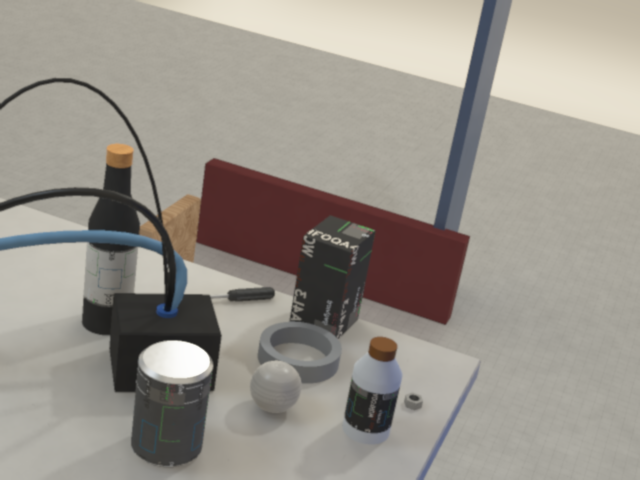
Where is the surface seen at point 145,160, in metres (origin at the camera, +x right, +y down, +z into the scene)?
(-0.186, -0.085, 1.148)

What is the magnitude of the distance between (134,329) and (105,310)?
12.1cm

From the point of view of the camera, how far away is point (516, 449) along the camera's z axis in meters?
2.851

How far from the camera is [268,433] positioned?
46.17 inches

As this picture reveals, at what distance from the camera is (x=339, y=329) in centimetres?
135.9

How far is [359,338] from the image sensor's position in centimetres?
138.1

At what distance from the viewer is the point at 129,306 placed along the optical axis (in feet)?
3.980

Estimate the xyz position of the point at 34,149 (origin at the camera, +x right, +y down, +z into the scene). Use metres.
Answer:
(-1.090, -0.346, 4.114)

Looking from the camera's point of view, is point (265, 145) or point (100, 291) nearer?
point (100, 291)

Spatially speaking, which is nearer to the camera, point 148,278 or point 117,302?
point 117,302

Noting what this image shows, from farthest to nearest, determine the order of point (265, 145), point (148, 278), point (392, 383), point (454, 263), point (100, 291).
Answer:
point (265, 145)
point (454, 263)
point (148, 278)
point (100, 291)
point (392, 383)

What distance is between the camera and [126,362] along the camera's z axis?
1179 mm

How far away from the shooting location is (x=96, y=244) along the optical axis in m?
1.246

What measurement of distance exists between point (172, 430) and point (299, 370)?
229 mm

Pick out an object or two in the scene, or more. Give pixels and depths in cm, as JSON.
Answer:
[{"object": "box", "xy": [332, 275], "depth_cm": 132.2}, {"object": "bottle", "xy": [373, 393], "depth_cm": 115.4}]

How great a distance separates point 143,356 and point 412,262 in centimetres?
232.2

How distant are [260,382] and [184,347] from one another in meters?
0.120

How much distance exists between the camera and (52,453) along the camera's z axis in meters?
1.088
